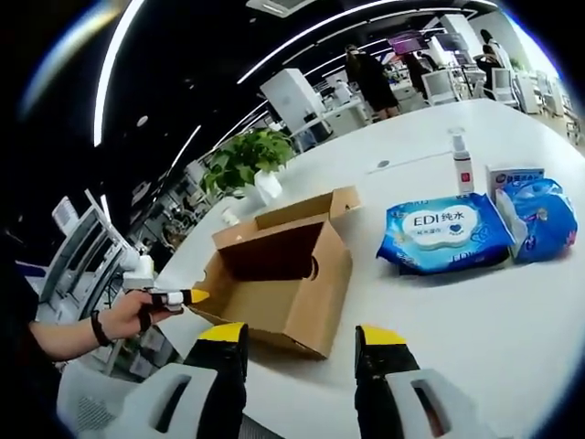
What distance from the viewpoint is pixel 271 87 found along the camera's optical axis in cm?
426.4

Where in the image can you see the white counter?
[475,311]

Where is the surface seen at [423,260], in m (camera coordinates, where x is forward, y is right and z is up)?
(0.191, 0.144, -0.029)

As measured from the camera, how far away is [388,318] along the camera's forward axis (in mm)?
196

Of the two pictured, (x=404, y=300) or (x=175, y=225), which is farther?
(x=175, y=225)

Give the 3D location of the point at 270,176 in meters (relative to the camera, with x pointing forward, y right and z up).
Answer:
(0.733, -0.120, 0.235)

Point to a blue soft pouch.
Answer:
(544, 215)

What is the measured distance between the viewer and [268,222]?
1.682 ft

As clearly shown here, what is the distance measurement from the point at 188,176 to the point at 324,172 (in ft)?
20.175

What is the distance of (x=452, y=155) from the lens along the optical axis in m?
0.327

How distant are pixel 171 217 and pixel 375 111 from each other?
19.698 feet

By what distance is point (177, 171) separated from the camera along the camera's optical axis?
5078 millimetres

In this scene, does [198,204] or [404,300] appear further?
[198,204]

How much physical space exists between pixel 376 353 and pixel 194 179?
6.576m

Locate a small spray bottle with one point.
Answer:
[462,165]

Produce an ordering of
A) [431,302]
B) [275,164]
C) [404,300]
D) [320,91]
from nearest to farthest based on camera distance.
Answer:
[431,302], [404,300], [275,164], [320,91]

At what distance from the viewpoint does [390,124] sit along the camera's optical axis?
71.9 centimetres

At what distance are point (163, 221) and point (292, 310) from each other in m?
6.398

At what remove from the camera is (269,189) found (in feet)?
2.408

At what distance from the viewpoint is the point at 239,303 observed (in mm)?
374
